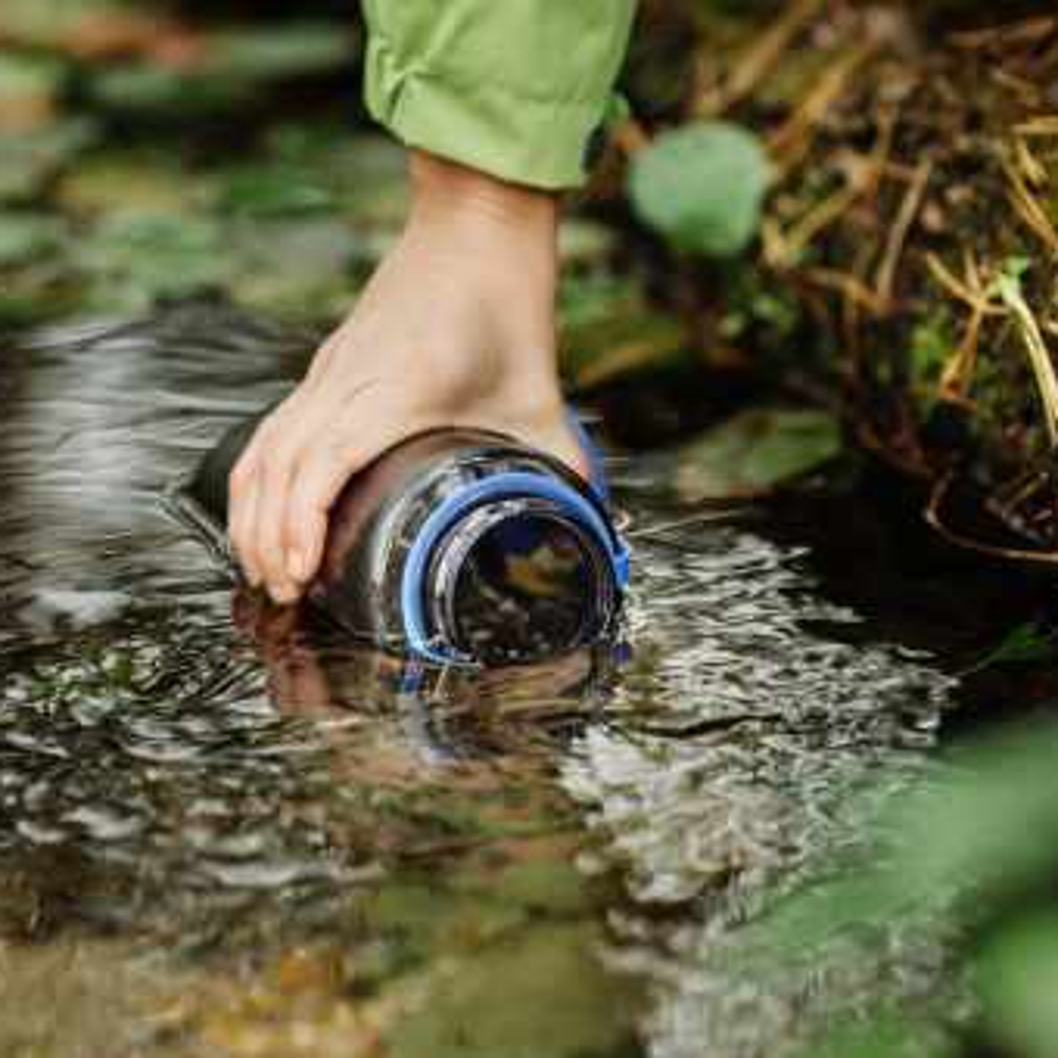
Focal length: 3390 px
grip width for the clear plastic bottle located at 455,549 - 6.9 cm
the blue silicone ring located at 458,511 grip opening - 6.0 cm
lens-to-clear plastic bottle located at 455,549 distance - 98.4 cm
